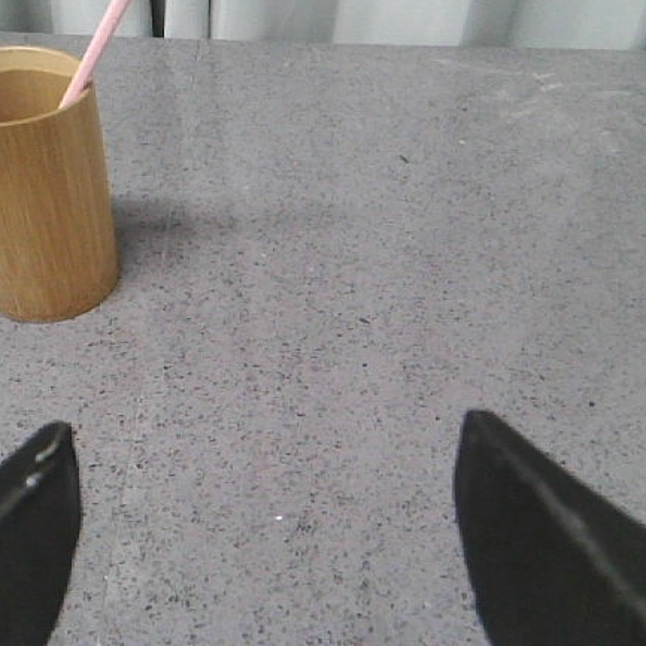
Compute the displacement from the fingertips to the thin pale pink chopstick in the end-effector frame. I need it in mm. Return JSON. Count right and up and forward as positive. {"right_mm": -80, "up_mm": 55, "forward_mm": 257}
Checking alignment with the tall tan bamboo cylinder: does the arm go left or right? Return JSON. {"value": "left"}
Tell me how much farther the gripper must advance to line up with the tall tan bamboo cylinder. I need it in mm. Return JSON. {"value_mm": 236}
